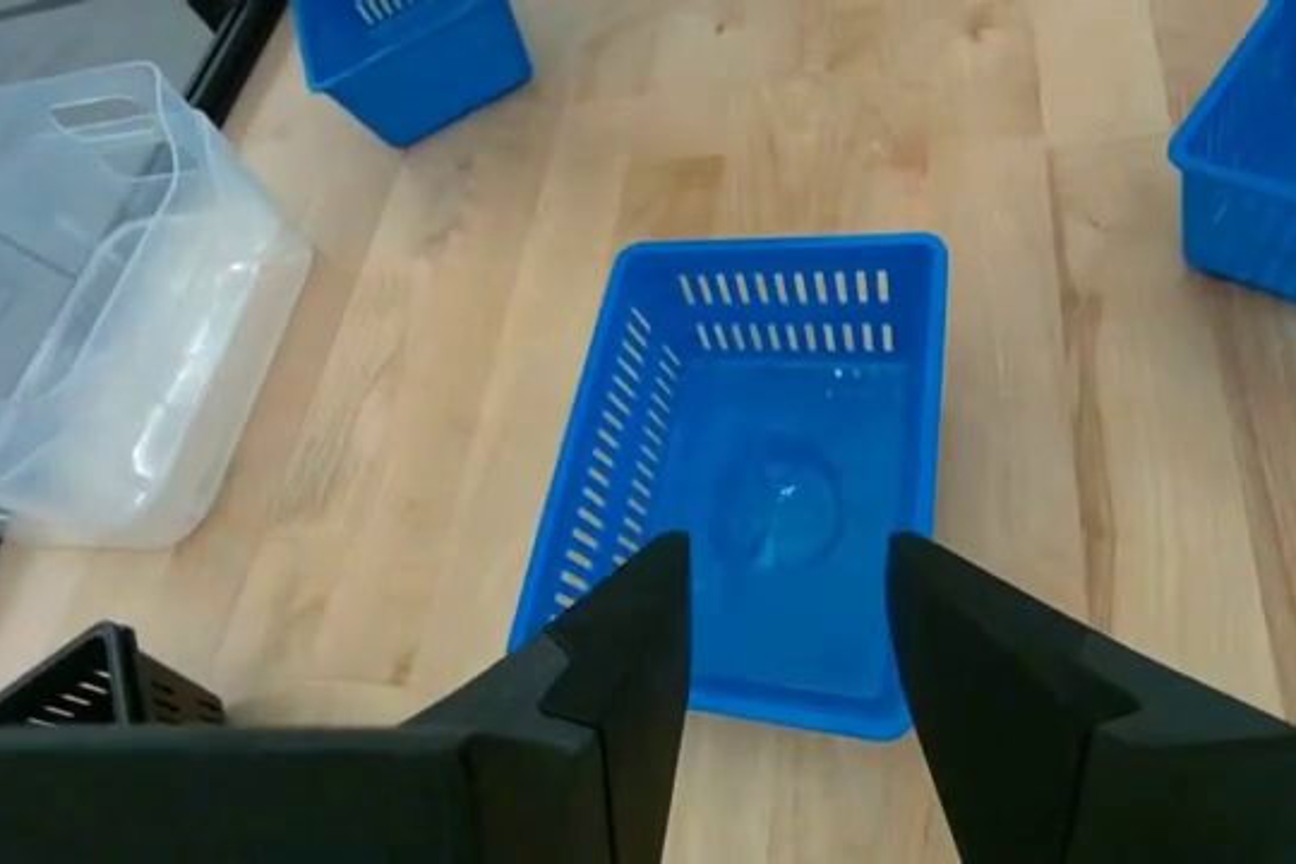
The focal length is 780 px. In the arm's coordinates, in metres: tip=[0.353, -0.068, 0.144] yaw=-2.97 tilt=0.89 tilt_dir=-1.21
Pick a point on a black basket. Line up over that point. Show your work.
Black basket: at (97, 685)
Going straight down, the gripper lands at: (844, 704)
Gap right in the picture ≈ -0.257 m
Gap up in the picture ≈ 0.022 m
Picture right, in the arm's axes = (cos(yaw), sin(yaw)) = (cos(-2.97), sin(-2.97)) = (-0.985, -0.171)
Picture up, in the arm's axes = (-sin(yaw), cos(yaw)) = (0.171, -0.985)
Move = gap right × picture right + gap up × picture up = -0.257 × (-0.985, -0.171) + 0.022 × (0.171, -0.985) = (0.257, 0.022) m
Goal = tip + move = (0.353, -0.068) + (0.257, 0.022) = (0.610, -0.046) m
Distance to move = √(0.257² + 0.022²) = 0.258 m
Already lined up (within 0.02 m)? 0.258 ≥ 0.02, so no
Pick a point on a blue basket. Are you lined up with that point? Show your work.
Blue basket: at (752, 430)
Going straight down, the gripper lands at: (844, 704)
Gap right in the picture ≈ -0.029 m
Gap up in the picture ≈ 0.110 m
Picture right, in the arm's axes = (cos(yaw), sin(yaw)) = (cos(-2.97), sin(-2.97)) = (-0.985, -0.171)
Picture up, in the arm's axes = (-sin(yaw), cos(yaw)) = (0.171, -0.985)
Move = gap right × picture right + gap up × picture up = -0.029 × (-0.985, -0.171) + 0.110 × (0.171, -0.985) = (0.047, -0.103) m
Goal = tip + move = (0.353, -0.068) + (0.047, -0.103) = (0.400, -0.171) m
Distance to move = √(0.047² + (-0.103)²) = 0.113 m
Lined up (within 0.02 m)? 0.113 ≥ 0.02, so no
